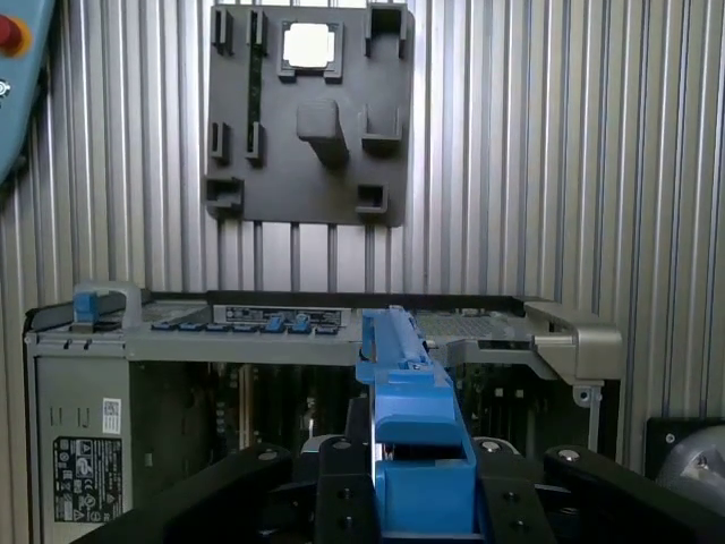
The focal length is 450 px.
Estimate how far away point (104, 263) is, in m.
0.47
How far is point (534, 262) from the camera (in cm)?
46.3
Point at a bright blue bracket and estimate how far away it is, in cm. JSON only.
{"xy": [426, 495], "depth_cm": 9.8}
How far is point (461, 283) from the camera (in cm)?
46.6
